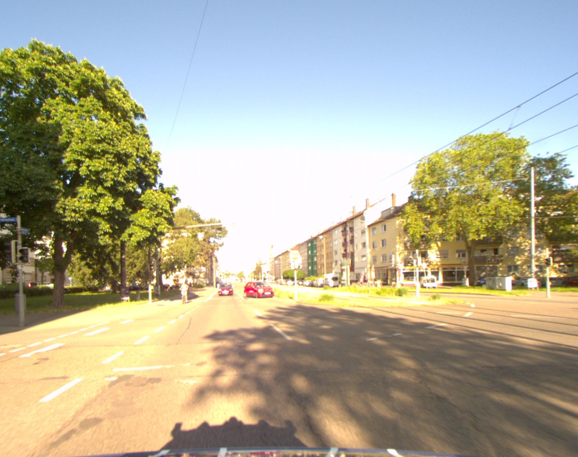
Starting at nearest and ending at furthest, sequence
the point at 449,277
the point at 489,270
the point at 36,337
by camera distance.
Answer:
the point at 36,337, the point at 489,270, the point at 449,277

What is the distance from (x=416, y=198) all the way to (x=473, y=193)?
1188 cm

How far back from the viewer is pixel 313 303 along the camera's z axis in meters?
19.4

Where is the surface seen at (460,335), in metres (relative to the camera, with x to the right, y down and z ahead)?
(4.41, 2.91, 9.43)

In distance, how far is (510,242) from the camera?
6025 centimetres

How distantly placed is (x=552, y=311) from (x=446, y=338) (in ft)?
31.4

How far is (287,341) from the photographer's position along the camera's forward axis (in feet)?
27.2

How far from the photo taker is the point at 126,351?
6.98 metres

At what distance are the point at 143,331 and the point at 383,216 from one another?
64977mm

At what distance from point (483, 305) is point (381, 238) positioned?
50.5m

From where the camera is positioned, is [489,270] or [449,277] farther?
[449,277]

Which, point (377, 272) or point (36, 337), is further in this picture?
point (377, 272)

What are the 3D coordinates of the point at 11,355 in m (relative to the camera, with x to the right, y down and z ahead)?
(-6.51, 2.91, 6.23)

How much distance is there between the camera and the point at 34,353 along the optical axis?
21.2 ft

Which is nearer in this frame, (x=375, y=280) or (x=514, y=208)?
(x=514, y=208)

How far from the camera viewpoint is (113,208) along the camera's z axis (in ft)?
50.9

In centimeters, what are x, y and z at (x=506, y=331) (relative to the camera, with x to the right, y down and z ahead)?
(580, 292, 1000)

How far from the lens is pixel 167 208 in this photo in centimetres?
1818

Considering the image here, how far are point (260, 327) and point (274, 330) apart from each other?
2.46ft

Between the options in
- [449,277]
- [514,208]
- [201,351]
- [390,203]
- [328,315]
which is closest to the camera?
[201,351]

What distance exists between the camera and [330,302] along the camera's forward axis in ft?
63.3

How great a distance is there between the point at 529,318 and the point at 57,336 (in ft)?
53.4

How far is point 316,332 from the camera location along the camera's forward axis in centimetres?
965
